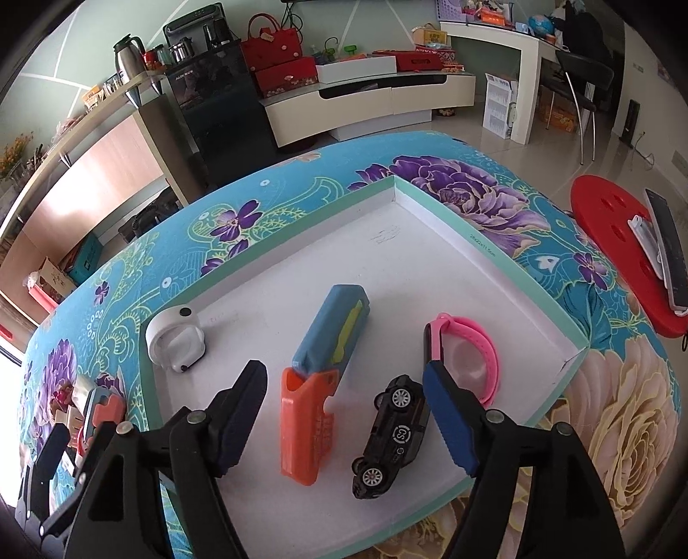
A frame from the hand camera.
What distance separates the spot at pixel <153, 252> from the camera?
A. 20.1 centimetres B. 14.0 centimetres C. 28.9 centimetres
C

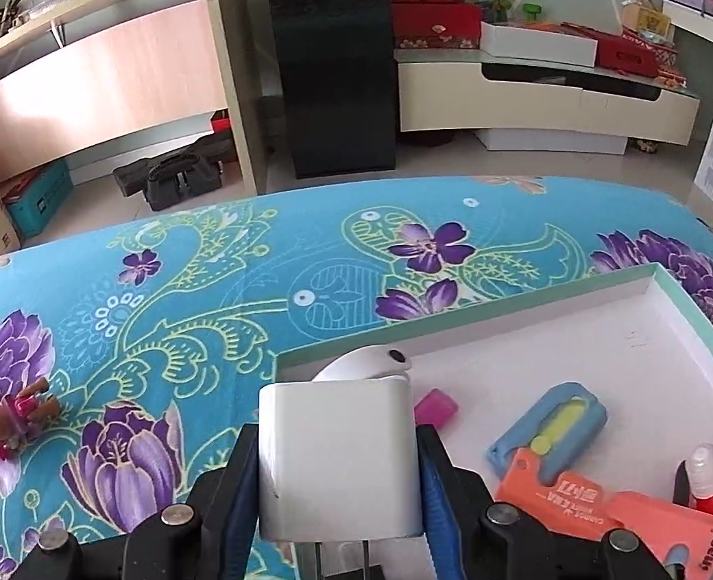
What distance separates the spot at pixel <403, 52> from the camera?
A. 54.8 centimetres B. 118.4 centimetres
B

